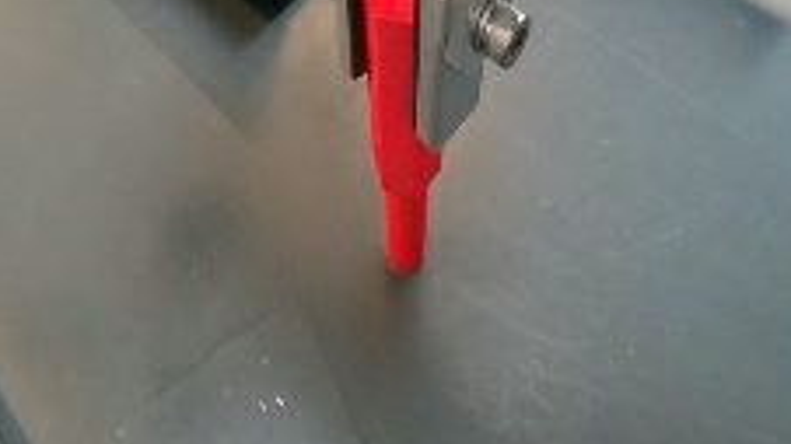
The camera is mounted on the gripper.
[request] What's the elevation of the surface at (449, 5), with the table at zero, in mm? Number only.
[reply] 105
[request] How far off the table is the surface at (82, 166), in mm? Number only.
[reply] 0
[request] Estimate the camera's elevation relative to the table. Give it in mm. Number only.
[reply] 185
